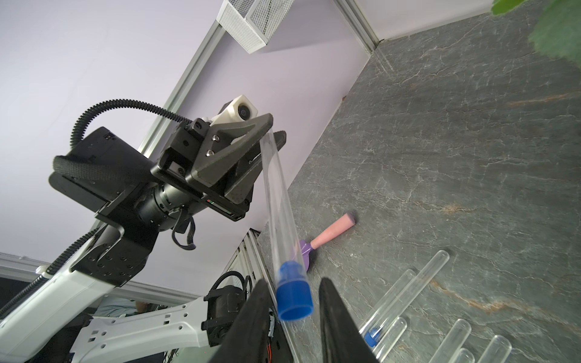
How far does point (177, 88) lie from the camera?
49.3cm

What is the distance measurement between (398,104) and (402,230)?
27.2 cm

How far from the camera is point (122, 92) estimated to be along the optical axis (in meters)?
0.474

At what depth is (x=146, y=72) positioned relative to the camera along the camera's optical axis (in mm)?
478

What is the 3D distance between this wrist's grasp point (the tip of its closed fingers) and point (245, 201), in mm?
121

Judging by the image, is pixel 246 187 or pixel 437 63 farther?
pixel 437 63

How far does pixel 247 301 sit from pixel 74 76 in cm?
62.8

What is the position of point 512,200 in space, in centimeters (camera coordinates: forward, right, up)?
(24.7, 26.9, -2.7)

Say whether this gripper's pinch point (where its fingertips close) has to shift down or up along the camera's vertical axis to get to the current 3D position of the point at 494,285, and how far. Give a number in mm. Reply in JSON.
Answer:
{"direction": "down", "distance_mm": 64}

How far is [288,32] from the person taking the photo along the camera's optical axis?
56.5cm

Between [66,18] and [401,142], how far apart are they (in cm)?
71.3

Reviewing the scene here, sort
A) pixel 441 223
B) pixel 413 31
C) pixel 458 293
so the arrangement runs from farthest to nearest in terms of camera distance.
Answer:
pixel 413 31
pixel 441 223
pixel 458 293

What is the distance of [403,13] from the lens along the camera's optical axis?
1.698 ft

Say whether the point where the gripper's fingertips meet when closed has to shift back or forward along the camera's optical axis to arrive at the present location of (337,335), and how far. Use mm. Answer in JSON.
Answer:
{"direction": "back", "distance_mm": 31}

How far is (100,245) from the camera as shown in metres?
0.209

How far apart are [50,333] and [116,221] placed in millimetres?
160

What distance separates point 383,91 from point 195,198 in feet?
1.661

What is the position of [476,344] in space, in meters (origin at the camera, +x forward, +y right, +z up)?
(0.219, 0.199, -0.168)

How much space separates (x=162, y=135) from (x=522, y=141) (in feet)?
2.204

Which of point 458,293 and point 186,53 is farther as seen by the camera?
point 186,53

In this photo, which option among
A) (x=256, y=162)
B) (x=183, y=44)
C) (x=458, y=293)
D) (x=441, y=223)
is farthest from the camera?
(x=183, y=44)

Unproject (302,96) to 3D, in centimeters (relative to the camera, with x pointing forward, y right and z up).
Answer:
(62.6, 3.3, 22.9)

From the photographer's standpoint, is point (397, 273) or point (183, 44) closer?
point (397, 273)

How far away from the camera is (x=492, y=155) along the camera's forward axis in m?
0.283

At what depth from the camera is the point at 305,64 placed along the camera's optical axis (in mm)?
603

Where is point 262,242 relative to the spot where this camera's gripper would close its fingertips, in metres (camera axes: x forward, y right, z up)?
(0.528, -0.092, -0.138)

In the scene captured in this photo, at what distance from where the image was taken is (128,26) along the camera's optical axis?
44.5 centimetres
